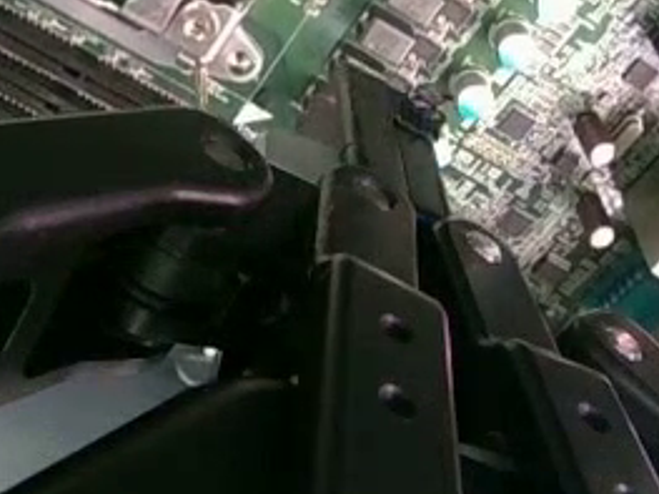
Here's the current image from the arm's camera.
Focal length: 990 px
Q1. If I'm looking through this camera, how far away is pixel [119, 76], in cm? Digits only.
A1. 21.2

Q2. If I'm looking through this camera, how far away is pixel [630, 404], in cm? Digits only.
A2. 11.2

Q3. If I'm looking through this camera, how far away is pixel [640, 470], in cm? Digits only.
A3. 9.2

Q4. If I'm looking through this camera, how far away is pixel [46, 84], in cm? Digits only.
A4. 21.1

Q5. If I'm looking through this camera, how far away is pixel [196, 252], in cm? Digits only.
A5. 10.6

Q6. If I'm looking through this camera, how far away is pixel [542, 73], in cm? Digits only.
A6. 21.2

